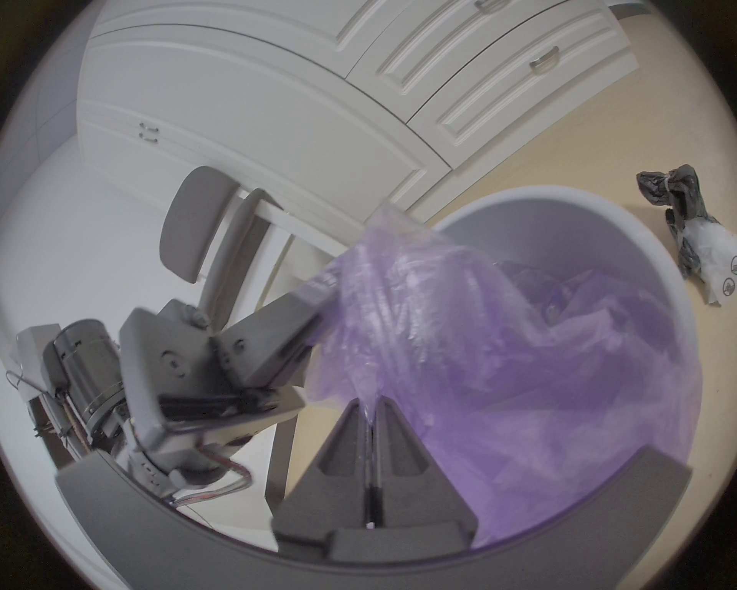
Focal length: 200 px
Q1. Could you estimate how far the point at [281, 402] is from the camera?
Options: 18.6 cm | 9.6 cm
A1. 9.6 cm

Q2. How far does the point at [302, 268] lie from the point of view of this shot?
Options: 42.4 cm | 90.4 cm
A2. 90.4 cm

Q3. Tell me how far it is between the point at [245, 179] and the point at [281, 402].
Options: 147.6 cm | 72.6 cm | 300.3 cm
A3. 72.6 cm

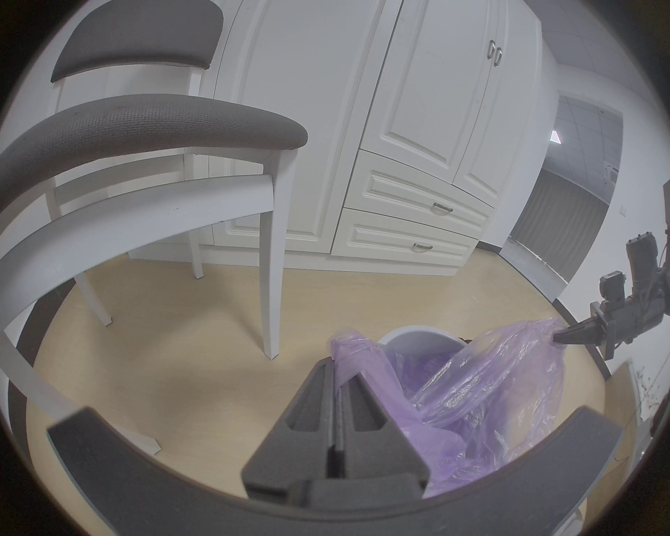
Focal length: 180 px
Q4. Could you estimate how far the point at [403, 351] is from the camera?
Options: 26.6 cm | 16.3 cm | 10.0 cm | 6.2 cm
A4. 26.6 cm

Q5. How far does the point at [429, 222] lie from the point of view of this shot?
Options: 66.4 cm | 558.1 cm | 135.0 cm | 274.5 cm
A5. 66.4 cm

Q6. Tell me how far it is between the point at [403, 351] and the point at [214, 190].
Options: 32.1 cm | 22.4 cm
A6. 32.1 cm

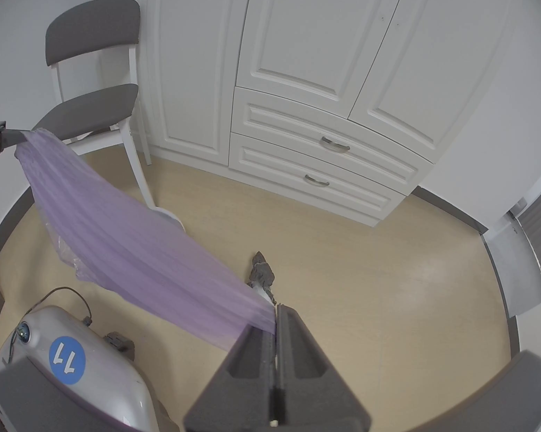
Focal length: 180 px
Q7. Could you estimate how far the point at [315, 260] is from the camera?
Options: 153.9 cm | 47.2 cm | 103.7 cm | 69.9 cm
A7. 69.9 cm

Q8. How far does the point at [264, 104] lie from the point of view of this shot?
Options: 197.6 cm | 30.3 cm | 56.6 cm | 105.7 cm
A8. 56.6 cm

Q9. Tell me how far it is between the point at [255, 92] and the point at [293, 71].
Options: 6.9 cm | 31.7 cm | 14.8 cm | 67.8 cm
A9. 14.8 cm

